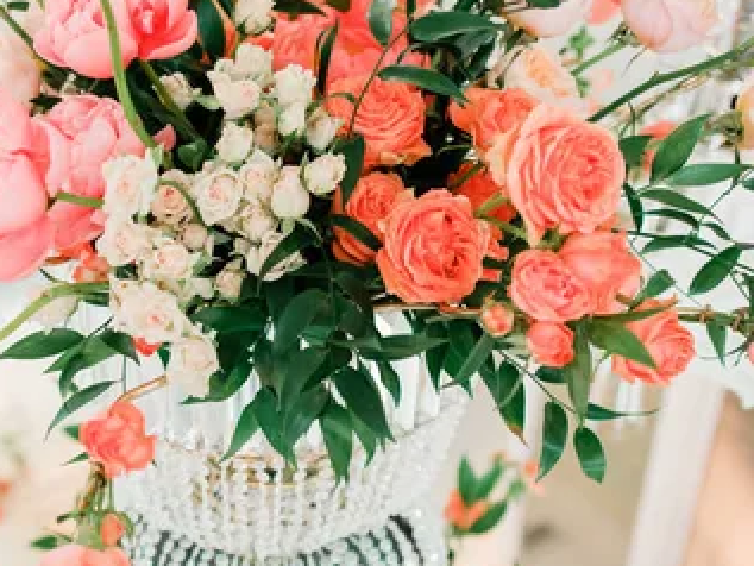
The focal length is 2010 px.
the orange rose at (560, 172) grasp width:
6 centimetres
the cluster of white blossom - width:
11 centimetres
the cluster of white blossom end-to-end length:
17 centimetres
